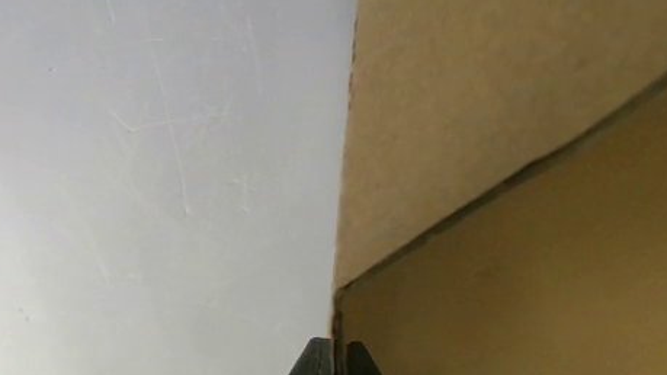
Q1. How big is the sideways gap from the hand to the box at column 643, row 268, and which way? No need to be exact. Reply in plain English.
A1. Maybe 96 millimeters right.

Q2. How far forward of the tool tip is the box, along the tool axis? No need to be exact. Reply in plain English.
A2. 47 millimeters from the fingertips.

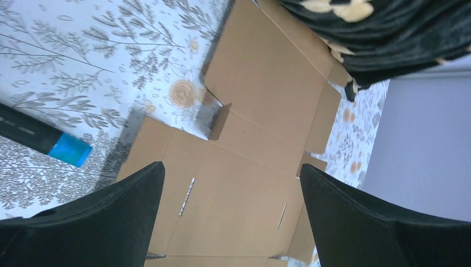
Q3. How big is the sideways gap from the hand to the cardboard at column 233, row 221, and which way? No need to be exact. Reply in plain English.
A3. Maybe 5 millimeters left.

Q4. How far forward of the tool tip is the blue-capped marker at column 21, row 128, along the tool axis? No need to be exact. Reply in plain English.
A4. 65 millimeters from the fingertips.

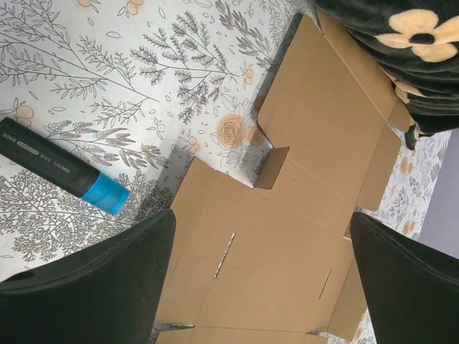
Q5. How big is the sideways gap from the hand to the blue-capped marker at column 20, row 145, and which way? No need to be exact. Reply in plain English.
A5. Maybe 176 millimeters left.

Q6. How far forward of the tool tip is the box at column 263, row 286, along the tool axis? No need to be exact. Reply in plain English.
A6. 82 millimeters from the fingertips.

